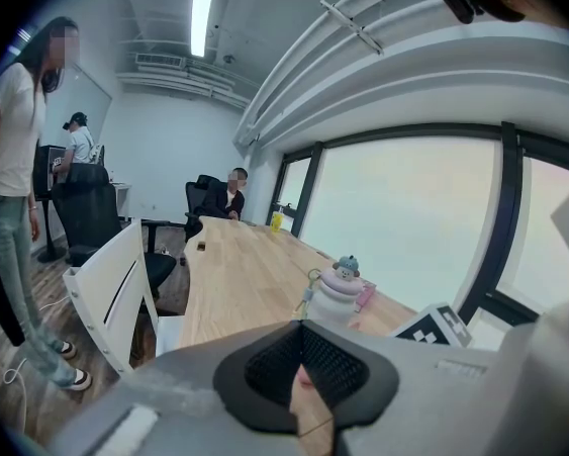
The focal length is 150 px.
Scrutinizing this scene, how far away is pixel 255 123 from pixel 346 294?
8.787ft

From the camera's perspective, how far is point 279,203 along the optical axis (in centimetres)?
242.5

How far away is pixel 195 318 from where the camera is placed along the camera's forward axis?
0.249 meters

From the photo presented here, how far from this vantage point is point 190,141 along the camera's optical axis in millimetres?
2619

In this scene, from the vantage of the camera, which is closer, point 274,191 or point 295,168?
point 295,168

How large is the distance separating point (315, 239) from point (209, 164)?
2.689 metres

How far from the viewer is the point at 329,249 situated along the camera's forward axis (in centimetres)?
136.4

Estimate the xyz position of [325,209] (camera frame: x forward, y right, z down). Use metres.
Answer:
(1.499, 0.416, -0.187)

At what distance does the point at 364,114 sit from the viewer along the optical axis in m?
0.900

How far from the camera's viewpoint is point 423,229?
694mm

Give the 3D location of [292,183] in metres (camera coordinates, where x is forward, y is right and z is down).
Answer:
(2.186, 0.114, -0.651)

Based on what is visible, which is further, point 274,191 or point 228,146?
point 228,146

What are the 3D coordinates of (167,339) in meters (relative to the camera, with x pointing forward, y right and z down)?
(0.403, -0.444, 0.397)

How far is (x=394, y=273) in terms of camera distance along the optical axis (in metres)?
0.808

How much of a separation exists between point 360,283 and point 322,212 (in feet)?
4.524

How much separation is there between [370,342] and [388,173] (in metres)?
1.240

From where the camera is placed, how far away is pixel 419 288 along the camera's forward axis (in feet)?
2.123

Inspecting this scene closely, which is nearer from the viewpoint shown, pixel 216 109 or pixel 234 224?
pixel 234 224

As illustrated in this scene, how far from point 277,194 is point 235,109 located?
221.2cm

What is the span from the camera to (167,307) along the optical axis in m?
1.002

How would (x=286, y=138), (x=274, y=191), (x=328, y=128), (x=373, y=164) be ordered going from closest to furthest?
(x=373, y=164) < (x=328, y=128) < (x=286, y=138) < (x=274, y=191)

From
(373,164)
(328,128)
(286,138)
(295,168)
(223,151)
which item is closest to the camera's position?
(373,164)

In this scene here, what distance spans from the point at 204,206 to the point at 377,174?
5.256 ft
